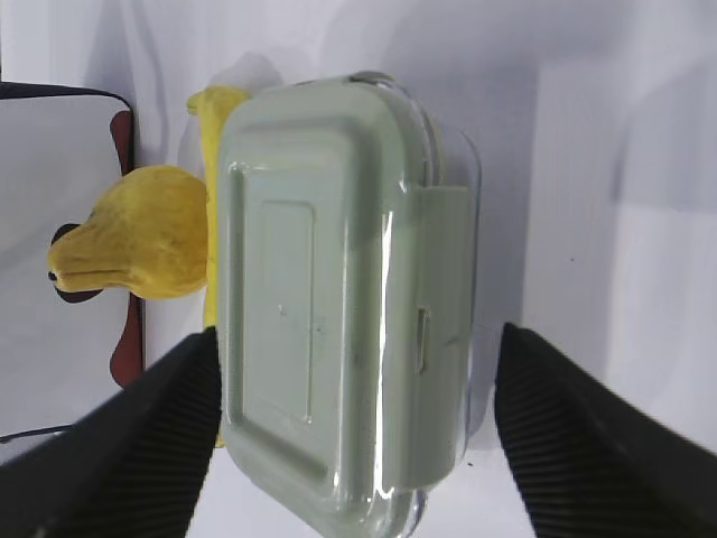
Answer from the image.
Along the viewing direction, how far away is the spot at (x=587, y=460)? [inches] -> 3.1 inches
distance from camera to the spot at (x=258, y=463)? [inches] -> 7.9 inches
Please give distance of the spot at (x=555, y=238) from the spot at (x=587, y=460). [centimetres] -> 11.0 centimetres
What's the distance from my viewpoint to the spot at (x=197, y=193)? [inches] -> 12.0 inches
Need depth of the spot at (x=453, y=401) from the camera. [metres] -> 0.167 metres
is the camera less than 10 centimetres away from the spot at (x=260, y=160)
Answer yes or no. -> no
